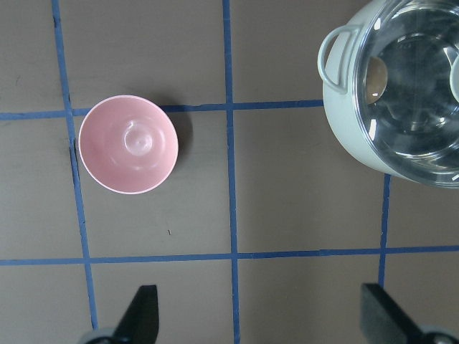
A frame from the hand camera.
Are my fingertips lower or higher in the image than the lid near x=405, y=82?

In the image, the fingertips appear lower than the lid near x=405, y=82.

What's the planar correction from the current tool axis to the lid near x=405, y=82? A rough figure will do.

It's 23cm right and 15cm up.

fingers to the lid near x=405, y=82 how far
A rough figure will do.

I estimate 41cm.

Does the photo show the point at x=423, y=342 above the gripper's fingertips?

No.

